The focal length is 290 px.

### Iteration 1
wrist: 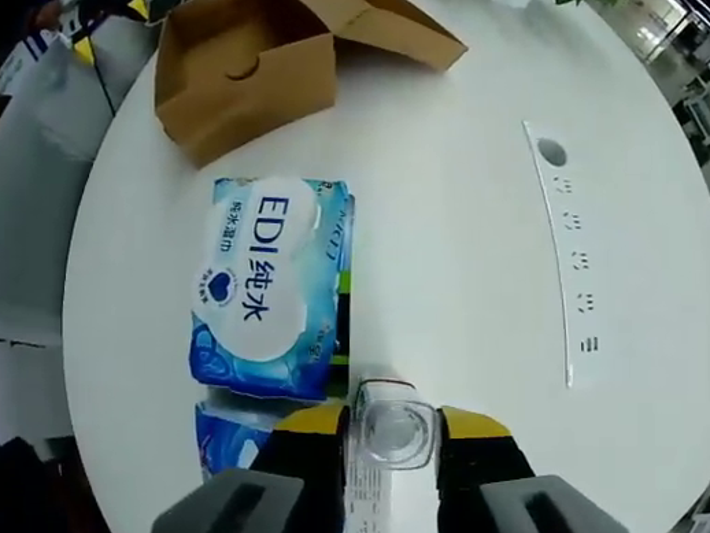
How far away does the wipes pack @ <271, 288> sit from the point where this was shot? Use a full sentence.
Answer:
From where the picture was taken, the wipes pack @ <271, 288> is about 15.2 cm away.
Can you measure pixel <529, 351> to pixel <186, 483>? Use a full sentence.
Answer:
The distance separating pixel <529, 351> and pixel <186, 483> is roughly 33.8 cm.

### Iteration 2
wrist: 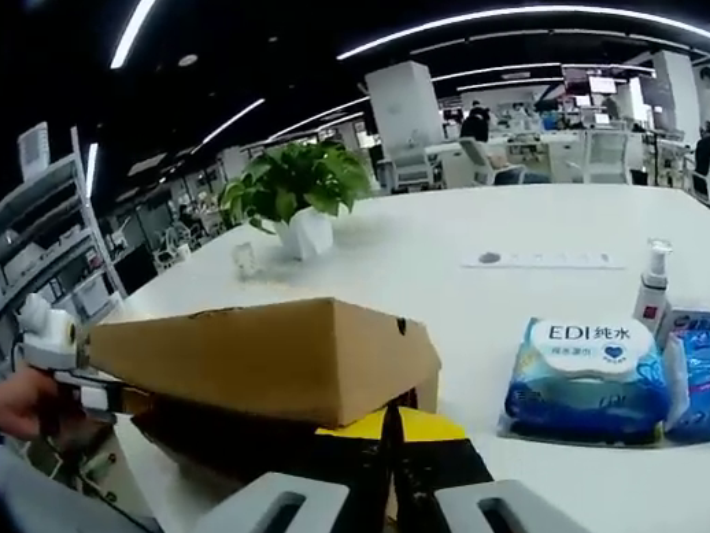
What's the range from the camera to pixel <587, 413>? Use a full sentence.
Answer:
The camera sees pixel <587, 413> at a depth of 14.4 cm.
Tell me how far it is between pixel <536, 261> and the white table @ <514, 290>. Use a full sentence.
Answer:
A string stretched from pixel <536, 261> to the white table @ <514, 290> would measure 9.8 cm.
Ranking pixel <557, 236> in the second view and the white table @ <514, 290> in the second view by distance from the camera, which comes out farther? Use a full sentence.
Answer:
Of the pair pixel <557, 236> in the second view and the white table @ <514, 290> in the second view, the one farther out is pixel <557, 236> in the second view.
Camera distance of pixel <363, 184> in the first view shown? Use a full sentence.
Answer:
The camera sees pixel <363, 184> in the first view shown at a depth of 24.0 cm.
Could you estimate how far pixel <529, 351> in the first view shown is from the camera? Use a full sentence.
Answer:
In camera coordinates, pixel <529, 351> in the first view shown has a depth of 20.5 cm.
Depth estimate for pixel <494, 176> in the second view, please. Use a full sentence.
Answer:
Pixel <494, 176> in the second view has a depth from the camera of 221.1 cm.
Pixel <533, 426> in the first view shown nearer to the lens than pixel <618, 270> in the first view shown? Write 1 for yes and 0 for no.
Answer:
1
